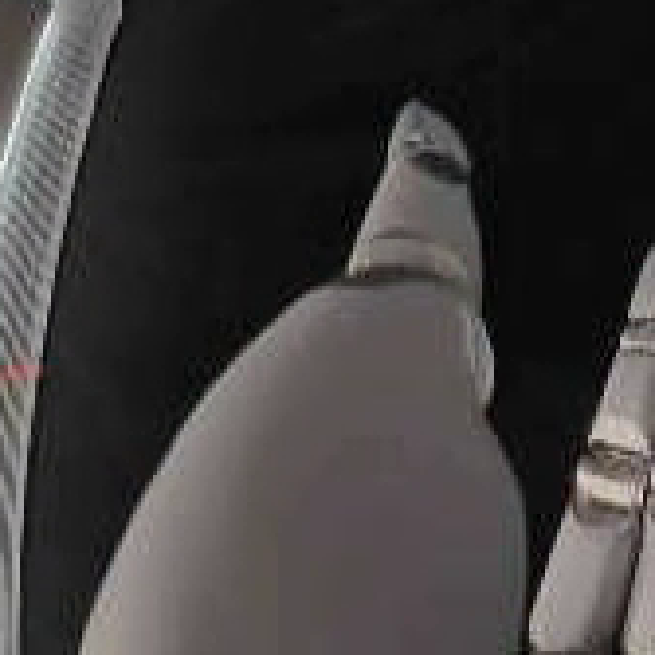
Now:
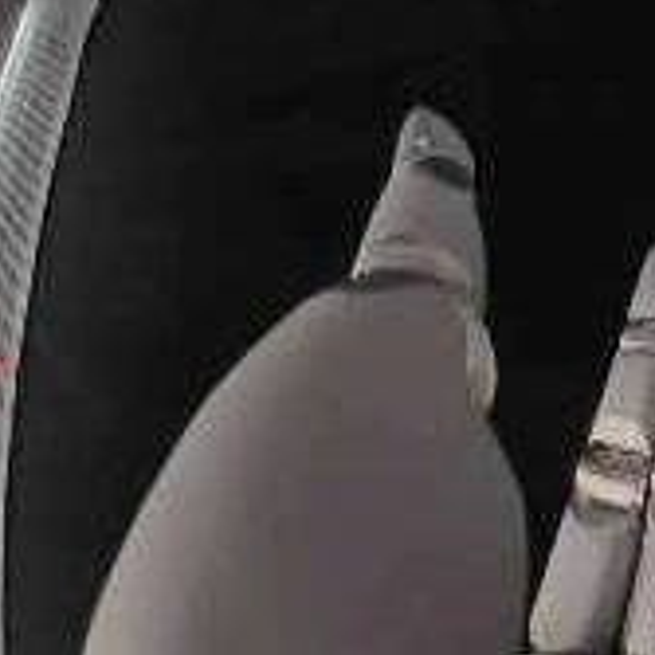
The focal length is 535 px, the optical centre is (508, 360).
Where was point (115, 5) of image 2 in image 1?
[138, 15]
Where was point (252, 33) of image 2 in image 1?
[277, 45]
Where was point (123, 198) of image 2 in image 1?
[146, 207]
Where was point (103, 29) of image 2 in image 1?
[127, 39]
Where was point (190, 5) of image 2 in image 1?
[214, 16]
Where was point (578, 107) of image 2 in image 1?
[606, 127]
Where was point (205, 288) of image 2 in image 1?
[227, 301]
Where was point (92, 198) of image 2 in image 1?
[114, 206]
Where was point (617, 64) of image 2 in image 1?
[646, 83]
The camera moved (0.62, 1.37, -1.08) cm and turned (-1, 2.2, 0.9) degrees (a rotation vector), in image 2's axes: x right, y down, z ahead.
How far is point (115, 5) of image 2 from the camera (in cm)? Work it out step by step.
In image 1: (138, 15)
Lens distortion: too large to triangulate
Depth by eye ~ 129.0 cm
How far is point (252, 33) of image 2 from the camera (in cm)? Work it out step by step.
In image 1: (277, 45)
Lens distortion: too large to triangulate
Depth by eye ~ 102.1 cm
